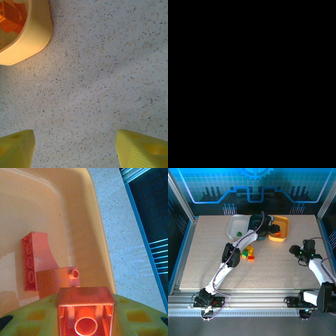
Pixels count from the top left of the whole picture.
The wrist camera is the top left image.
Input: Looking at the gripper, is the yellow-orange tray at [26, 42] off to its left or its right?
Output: left
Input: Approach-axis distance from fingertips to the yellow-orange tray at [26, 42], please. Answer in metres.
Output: 0.134 meters
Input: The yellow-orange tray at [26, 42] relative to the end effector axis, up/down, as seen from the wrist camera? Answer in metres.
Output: 0.041 meters up
